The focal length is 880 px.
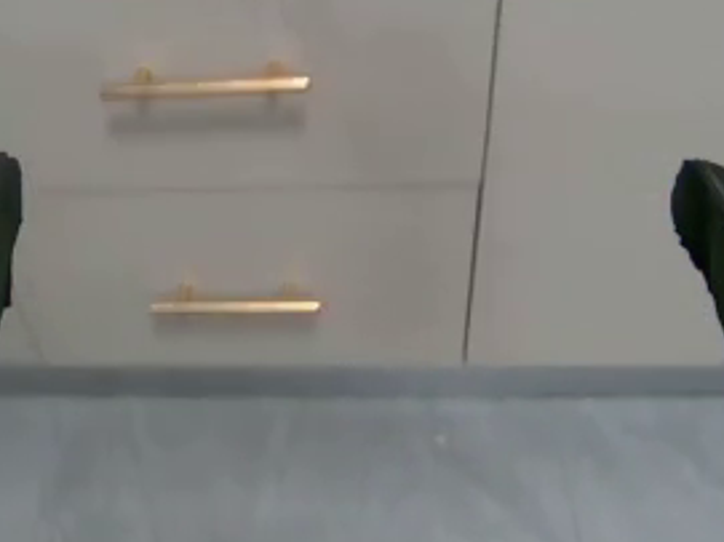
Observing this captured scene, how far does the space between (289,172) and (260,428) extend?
33.3 centimetres

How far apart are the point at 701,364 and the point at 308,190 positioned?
46.6 centimetres

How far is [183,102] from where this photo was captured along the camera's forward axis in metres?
0.648

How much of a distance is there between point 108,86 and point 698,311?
0.578 metres

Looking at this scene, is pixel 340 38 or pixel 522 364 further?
pixel 522 364

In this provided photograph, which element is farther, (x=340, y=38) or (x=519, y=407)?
(x=519, y=407)

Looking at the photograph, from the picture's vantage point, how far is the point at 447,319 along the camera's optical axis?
844mm

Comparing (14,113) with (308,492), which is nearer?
(14,113)

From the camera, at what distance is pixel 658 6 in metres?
0.613

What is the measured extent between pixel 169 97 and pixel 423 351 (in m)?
0.373

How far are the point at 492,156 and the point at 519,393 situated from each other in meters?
0.333

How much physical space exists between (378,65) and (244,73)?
0.098m

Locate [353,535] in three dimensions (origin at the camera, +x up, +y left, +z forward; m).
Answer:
(-0.248, 0.010, 0.847)

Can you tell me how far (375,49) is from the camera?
623 mm

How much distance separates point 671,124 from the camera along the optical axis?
27.10 inches

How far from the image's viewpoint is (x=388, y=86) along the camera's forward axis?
0.647m

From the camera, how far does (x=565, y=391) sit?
0.946 metres

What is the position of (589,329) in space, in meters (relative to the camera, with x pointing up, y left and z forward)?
(-0.055, -0.216, 0.869)

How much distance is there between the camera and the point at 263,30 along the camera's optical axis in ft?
1.987

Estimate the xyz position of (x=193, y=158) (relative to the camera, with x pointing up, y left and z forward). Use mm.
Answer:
(90, 136, 687)

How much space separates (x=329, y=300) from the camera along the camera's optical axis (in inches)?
32.17
